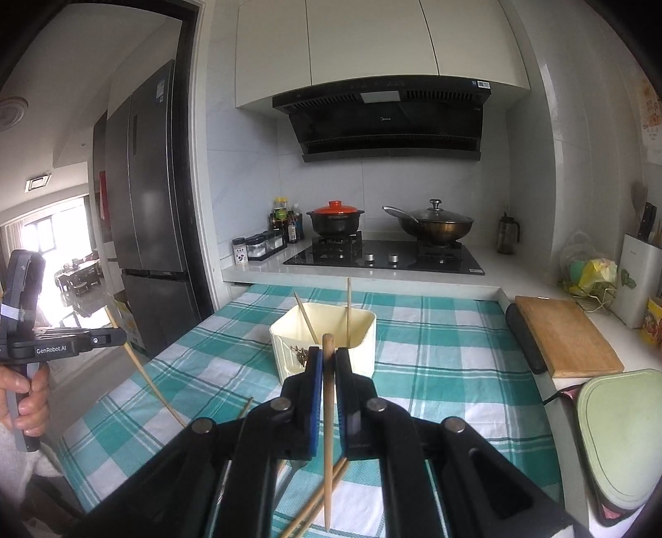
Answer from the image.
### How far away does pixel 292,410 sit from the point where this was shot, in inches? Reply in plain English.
3.0 inches.

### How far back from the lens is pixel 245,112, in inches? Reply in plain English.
Estimated at 38.4 inches.

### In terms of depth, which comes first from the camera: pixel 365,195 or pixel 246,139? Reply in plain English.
Pixel 246,139 is nearer.

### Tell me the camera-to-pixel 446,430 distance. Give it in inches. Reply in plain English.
Looks like 2.4 inches.

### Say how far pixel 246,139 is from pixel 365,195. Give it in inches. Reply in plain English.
About 26.3 inches.

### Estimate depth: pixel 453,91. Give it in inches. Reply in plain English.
Close to 25.4 inches.

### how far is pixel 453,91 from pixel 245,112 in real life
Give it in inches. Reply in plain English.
Around 36.5 inches.

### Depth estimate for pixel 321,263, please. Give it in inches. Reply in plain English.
Roughly 38.2 inches from the viewpoint.

